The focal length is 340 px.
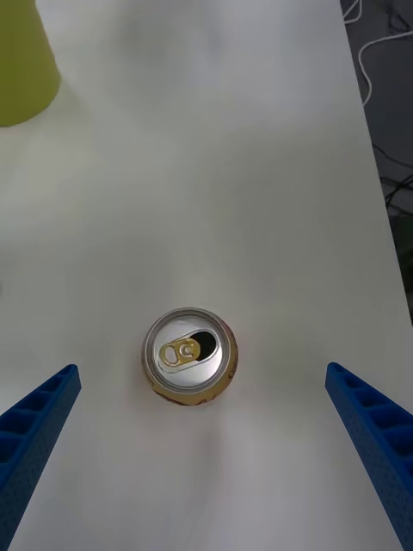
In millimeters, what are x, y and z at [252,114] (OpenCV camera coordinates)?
(65, -225, 463)

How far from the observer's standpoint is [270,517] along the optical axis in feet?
0.92

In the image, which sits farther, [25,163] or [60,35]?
[60,35]

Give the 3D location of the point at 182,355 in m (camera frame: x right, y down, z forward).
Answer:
(-0.014, 0.050, 0.215)

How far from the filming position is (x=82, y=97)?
484 mm

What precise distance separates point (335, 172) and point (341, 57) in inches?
8.80

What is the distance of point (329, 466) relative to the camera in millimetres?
296

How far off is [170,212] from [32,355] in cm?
21.5

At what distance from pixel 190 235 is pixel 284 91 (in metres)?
0.27

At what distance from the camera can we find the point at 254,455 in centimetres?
30.0

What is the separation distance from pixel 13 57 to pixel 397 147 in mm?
1700

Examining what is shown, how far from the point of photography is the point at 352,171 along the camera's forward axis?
1.387 feet

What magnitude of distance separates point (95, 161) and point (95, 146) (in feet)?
0.08

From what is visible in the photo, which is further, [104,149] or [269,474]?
[104,149]

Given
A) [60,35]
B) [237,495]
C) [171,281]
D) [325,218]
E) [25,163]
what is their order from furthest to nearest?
[60,35], [25,163], [325,218], [171,281], [237,495]

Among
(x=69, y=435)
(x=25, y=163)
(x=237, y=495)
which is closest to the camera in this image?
(x=237, y=495)

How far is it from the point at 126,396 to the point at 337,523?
8.34 inches

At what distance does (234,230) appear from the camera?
0.39m

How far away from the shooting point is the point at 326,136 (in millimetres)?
445

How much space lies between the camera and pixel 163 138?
1.472ft

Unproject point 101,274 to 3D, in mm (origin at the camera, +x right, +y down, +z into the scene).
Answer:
(-115, -4, 373)

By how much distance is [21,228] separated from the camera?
399mm

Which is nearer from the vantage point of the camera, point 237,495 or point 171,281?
point 237,495
